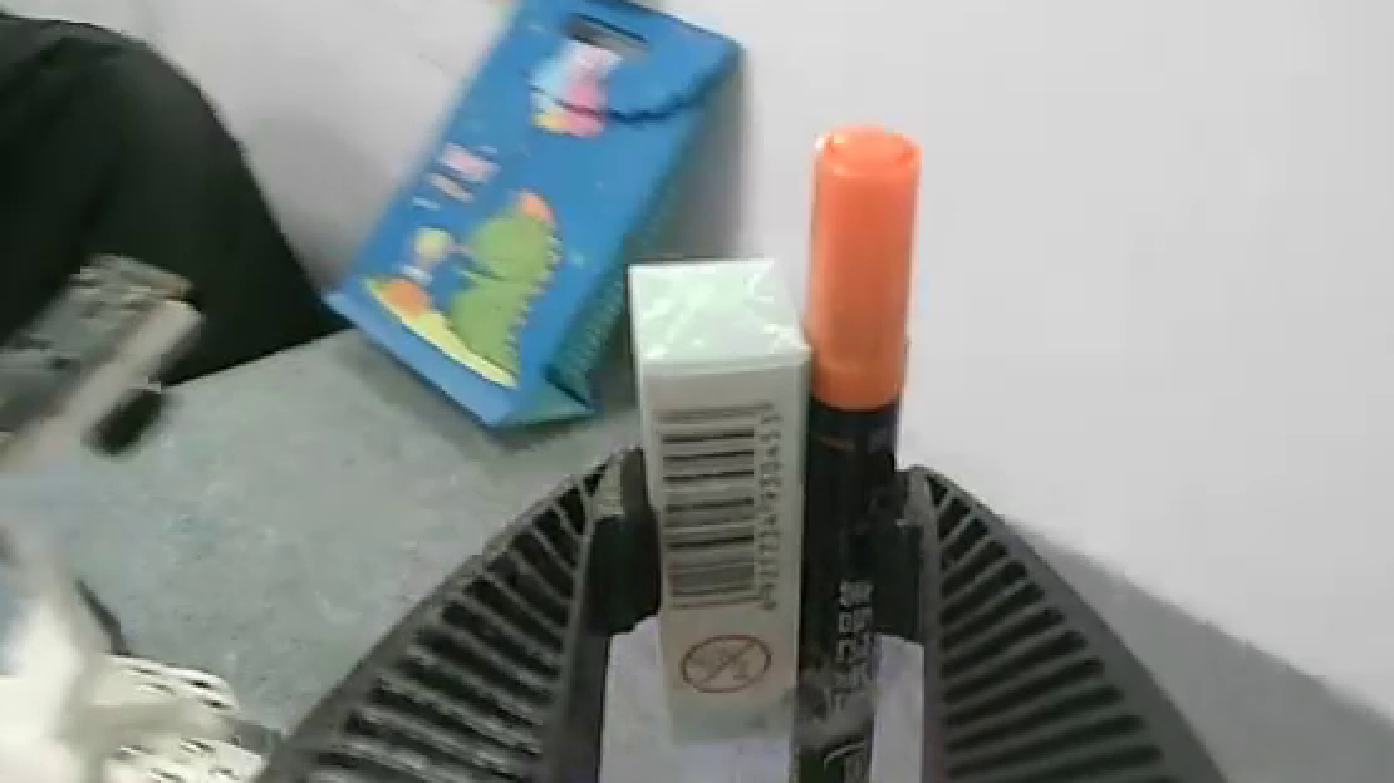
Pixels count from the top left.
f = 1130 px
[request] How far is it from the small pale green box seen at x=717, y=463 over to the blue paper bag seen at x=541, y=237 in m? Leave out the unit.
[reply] 0.602
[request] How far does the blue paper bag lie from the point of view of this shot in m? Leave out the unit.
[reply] 0.694
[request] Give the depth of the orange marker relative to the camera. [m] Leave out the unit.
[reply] 0.112
